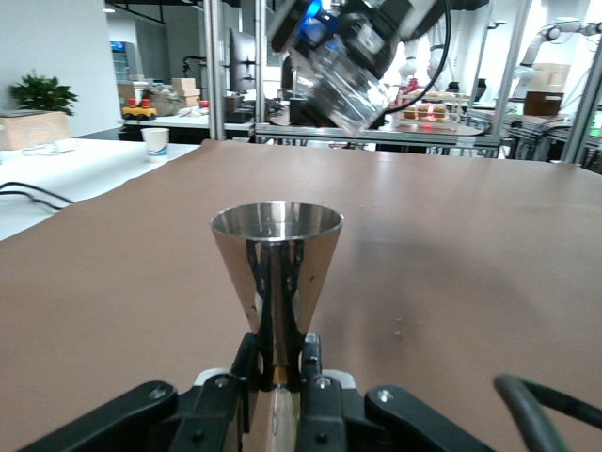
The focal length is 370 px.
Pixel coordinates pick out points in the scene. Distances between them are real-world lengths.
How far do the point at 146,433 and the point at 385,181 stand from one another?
809mm

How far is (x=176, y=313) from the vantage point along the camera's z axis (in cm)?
35.2

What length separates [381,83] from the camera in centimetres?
36.2

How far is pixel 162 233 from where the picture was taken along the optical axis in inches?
20.90

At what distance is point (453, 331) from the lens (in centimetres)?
34.3

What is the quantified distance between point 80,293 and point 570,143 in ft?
4.538

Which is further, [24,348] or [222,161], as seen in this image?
[222,161]

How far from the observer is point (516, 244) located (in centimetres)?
54.2

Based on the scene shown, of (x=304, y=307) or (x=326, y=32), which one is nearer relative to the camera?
(x=304, y=307)

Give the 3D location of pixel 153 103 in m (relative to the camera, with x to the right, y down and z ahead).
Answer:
(-0.798, -0.674, 1.926)

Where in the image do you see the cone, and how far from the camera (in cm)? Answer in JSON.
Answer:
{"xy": [275, 273], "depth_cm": 11.0}

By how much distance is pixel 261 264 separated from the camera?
109 millimetres

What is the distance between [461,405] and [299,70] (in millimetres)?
335

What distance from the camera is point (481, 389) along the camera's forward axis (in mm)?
279

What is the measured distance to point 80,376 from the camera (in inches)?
10.81

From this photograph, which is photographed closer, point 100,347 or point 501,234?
point 100,347

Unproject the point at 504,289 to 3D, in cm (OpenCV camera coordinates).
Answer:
(23.2, 6.9, 42.0)

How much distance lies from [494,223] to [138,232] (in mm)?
574
